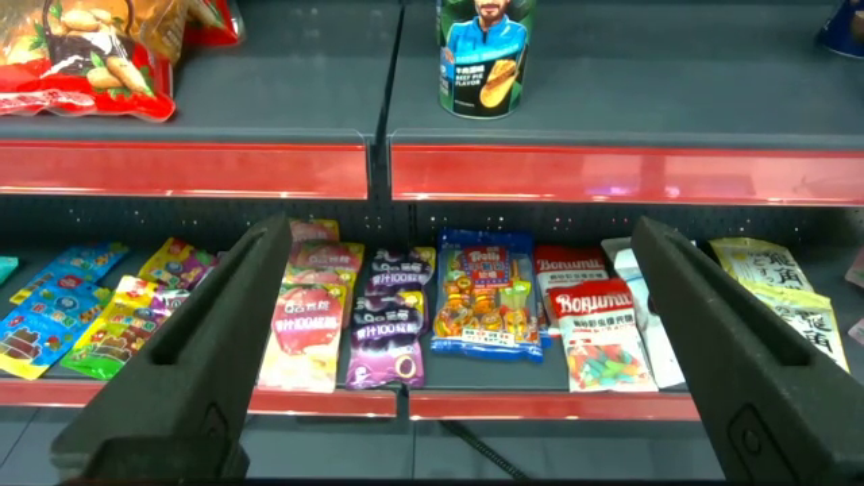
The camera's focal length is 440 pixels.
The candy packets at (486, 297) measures 15 cm across.
